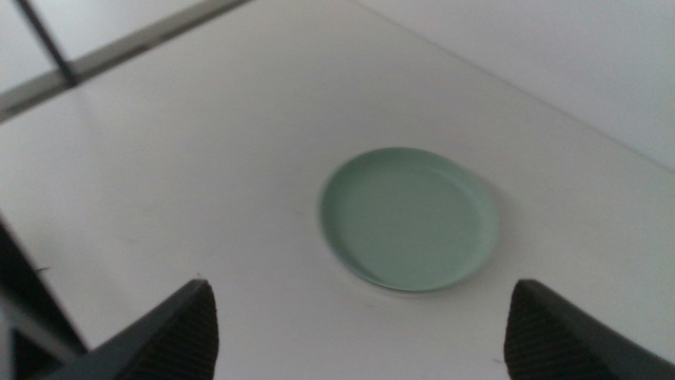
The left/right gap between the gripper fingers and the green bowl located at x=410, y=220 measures 0.070 m to the right.
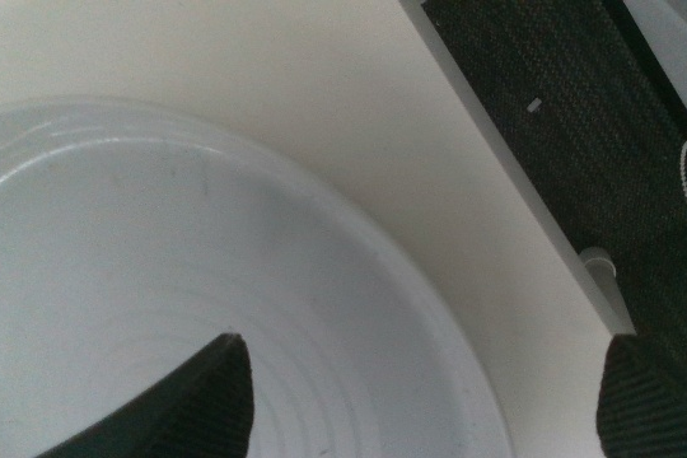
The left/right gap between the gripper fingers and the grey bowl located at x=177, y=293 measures 0.066 m to the left.
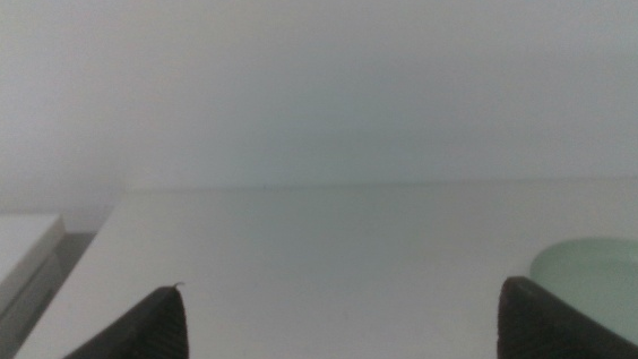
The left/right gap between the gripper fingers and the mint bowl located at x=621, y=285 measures 0.264 m to the right.
